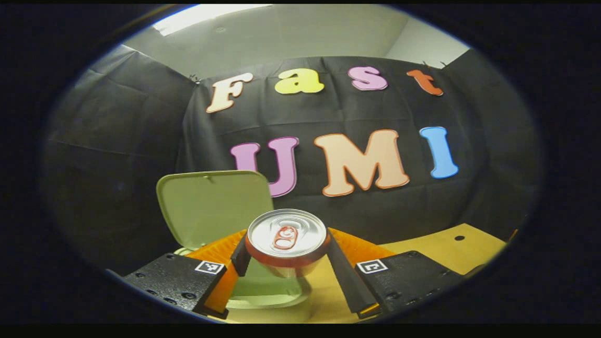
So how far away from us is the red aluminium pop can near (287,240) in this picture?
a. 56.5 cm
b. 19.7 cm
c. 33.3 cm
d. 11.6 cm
d. 11.6 cm
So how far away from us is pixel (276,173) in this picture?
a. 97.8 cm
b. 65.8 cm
b. 65.8 cm
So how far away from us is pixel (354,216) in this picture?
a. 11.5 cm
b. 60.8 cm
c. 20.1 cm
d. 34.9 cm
b. 60.8 cm
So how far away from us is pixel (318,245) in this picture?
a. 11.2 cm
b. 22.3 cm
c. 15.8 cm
a. 11.2 cm
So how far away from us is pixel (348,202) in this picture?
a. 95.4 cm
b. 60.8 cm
b. 60.8 cm
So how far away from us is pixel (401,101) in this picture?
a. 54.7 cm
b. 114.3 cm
a. 54.7 cm
